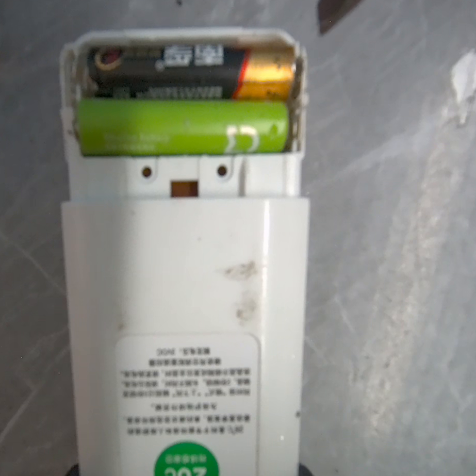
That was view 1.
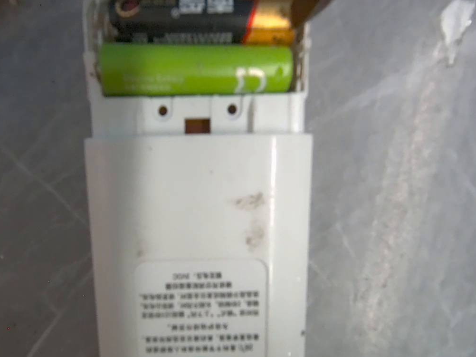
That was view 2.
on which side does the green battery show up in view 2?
Left

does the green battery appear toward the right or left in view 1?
Left

